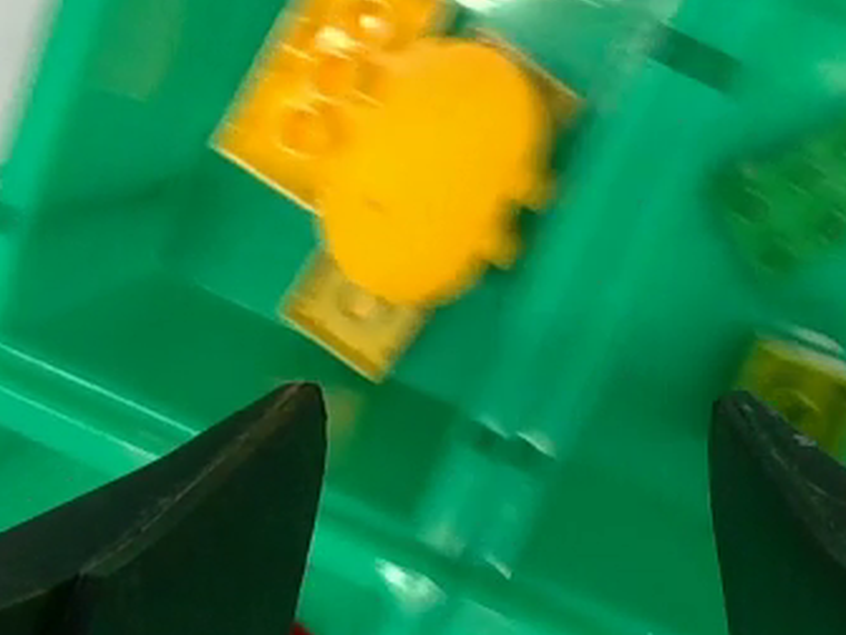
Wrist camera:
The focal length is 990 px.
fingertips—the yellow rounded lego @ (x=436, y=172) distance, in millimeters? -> about 88 millimeters
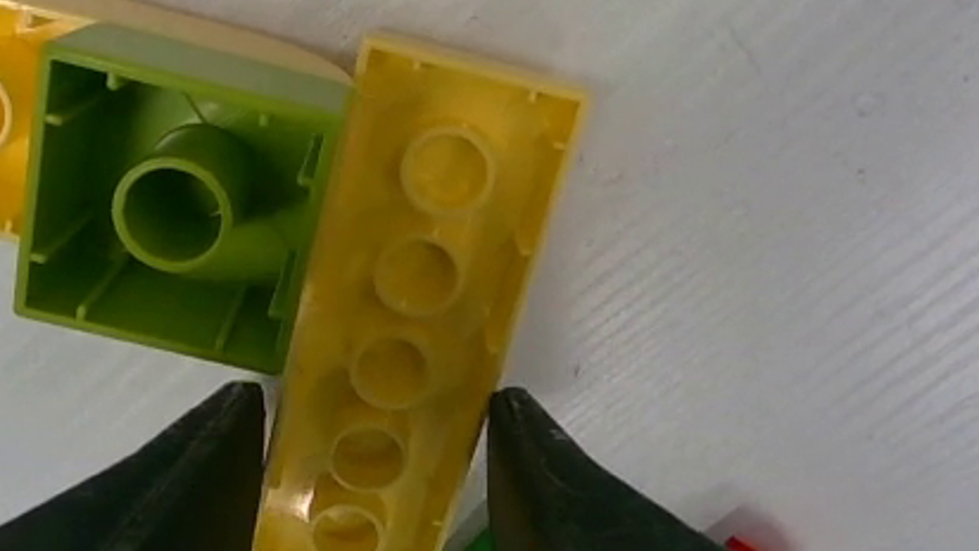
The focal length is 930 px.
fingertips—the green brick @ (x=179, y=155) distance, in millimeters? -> about 59 millimeters
